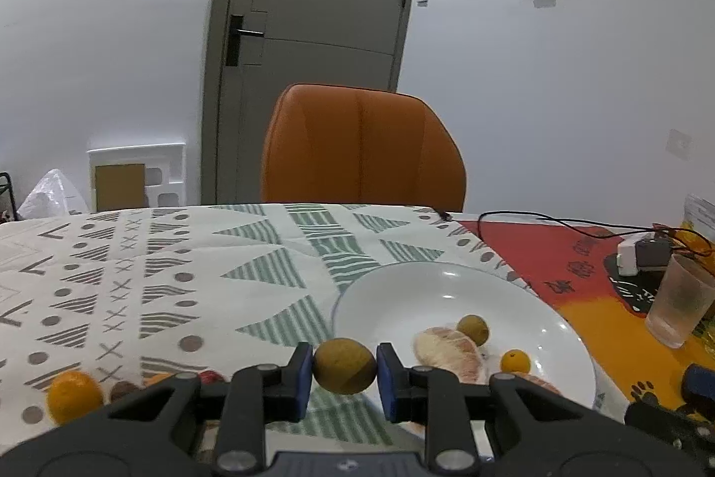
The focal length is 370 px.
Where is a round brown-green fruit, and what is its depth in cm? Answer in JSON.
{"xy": [344, 366], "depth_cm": 13.0}
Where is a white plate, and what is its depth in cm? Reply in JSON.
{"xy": [401, 290], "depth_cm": 32.1}
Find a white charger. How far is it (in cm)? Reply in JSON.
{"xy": [628, 257], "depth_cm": 48.5}
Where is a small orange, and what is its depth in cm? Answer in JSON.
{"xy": [514, 362], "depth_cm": 25.7}
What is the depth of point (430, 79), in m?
1.42
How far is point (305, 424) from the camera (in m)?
0.22
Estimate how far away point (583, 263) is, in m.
0.52
